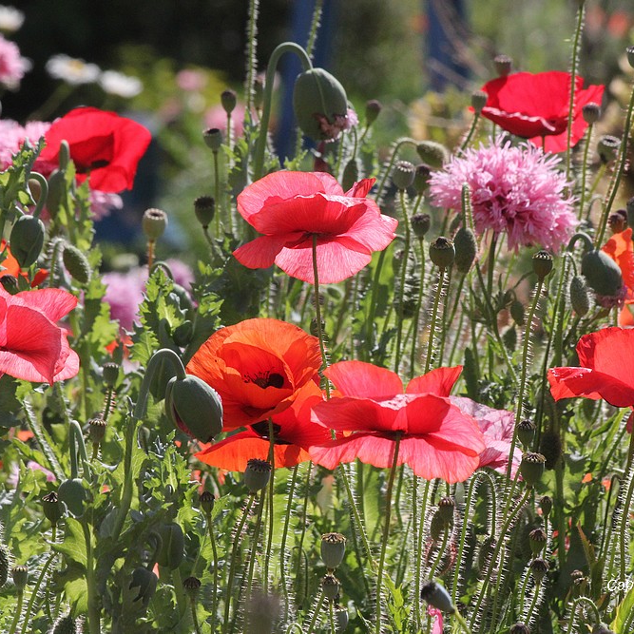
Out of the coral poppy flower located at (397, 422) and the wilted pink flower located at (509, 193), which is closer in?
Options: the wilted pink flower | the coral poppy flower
the coral poppy flower
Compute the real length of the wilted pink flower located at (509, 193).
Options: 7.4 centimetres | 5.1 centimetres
7.4 centimetres
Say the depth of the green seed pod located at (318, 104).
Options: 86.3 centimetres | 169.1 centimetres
86.3 centimetres
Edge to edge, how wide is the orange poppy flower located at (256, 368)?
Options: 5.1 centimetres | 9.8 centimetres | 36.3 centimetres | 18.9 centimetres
5.1 centimetres
